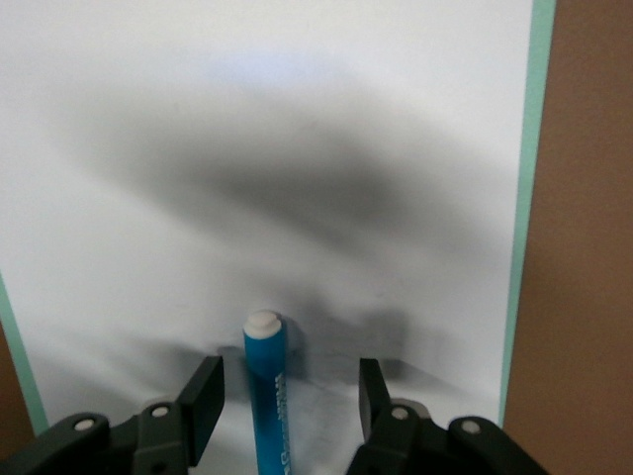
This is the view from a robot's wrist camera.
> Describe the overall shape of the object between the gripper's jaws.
A slim cylinder
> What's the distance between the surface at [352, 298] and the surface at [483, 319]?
5.5 centimeters
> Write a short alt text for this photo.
Black gripper around a blue marker over a white surface
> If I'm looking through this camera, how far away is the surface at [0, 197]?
15.0 centimeters
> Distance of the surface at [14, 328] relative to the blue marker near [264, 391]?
11.5 centimeters
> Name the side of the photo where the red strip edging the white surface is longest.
The right, but the strip is pale green
